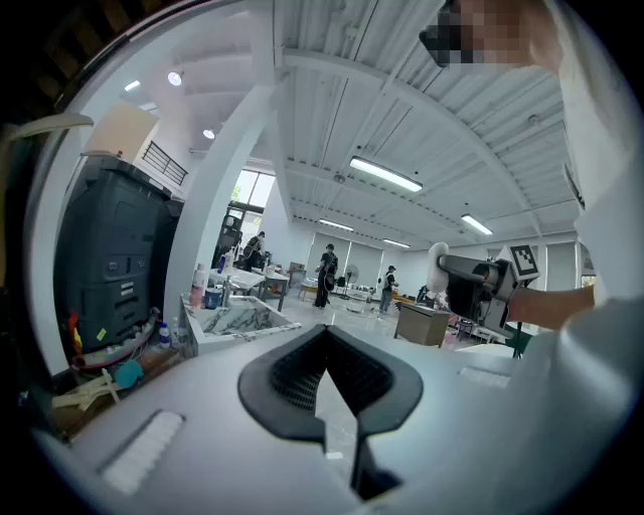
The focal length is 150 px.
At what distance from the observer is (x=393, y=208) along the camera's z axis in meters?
3.481

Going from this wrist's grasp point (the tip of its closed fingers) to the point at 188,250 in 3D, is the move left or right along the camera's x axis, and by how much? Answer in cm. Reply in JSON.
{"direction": "left", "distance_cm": 89.2}

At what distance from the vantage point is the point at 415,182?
6.206 ft

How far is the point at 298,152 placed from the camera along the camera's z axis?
2.302m

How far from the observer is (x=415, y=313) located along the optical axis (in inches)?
94.57

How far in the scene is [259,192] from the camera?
5579mm

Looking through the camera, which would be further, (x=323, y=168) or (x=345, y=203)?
(x=345, y=203)

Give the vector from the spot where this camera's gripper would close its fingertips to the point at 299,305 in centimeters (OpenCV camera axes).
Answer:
(-60.5, 121.9, 351.7)

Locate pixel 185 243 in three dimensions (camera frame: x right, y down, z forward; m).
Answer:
(-0.912, -0.067, 0.802)

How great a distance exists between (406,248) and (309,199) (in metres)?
3.812

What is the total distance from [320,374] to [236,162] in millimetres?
1338

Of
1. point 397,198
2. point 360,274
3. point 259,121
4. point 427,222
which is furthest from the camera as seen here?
point 360,274

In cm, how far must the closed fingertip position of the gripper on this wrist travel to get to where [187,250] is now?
113.9

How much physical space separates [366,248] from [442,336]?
3.639 meters

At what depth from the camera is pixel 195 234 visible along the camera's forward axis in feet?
2.686

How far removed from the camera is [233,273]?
5.352 ft

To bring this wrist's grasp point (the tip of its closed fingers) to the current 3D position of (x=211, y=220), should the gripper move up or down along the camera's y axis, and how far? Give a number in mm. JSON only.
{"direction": "up", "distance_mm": 281}

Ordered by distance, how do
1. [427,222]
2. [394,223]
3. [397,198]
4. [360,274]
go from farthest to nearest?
[360,274], [394,223], [427,222], [397,198]

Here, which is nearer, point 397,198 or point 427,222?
point 397,198

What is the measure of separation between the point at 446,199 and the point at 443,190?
337 millimetres

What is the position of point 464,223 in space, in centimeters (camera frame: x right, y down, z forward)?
(357.9, -77.0, 300.5)

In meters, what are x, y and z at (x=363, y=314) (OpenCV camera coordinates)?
(1.122, 1.685, 3.995)

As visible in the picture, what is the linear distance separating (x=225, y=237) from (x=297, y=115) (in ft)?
5.974

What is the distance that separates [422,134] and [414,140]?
140 mm

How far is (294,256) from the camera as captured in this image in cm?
538.7

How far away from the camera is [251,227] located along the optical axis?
5.546m

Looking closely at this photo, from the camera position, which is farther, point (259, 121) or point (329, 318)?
point (329, 318)
